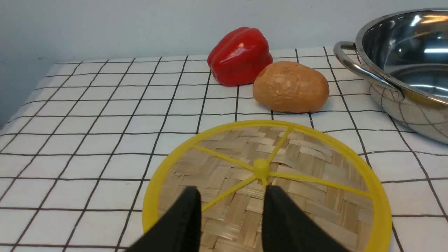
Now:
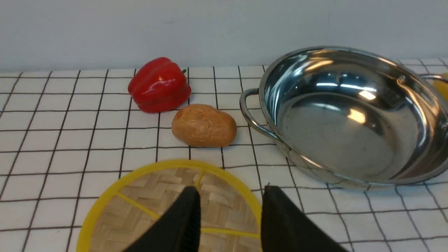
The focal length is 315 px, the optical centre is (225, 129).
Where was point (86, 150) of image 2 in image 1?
[164, 115]
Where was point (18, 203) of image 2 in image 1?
[92, 156]
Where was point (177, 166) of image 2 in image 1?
[259, 125]
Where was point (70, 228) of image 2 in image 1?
[140, 181]
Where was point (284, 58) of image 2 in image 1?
[382, 19]
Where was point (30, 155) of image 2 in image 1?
[109, 119]
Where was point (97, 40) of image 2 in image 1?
[179, 24]
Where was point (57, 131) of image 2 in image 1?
[137, 100]
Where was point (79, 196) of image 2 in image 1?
[153, 153]
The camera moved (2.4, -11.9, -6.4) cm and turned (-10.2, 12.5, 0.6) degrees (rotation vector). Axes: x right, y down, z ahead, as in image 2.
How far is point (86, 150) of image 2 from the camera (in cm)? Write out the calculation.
In image 1: (164, 115)
Lens distortion: small
With the camera's turn undone = (164, 115) rotated by (10.2, -12.5, -0.6) degrees = (85, 56)
Parallax in y = 56 - 150 = -94 px
Pixels from centre = 56 - 129 = -73 px
Depth = (focal length * move down - pixels from centre * move ahead) / parallax = (315 * (-11.9) - (-73) * (-6.4)) / (-94) = (-3748.5 - 467.2) / (-94) = -4215.7 / (-94) = 44.8 cm
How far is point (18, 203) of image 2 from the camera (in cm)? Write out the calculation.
In image 1: (92, 156)
Lens distortion: small
With the camera's turn undone = (92, 156) rotated by (10.2, -12.5, -0.6) degrees = (1, 101)
Parallax in y = 101 - 203 = -102 px
Pixels from centre = 101 - 129 = -28 px
Depth = (focal length * move down - pixels from centre * move ahead) / parallax = (315 * (-11.9) - (-28) * (-6.4)) / (-102) = (-3748.5 - 179.2) / (-102) = -3927.7 / (-102) = 38.5 cm
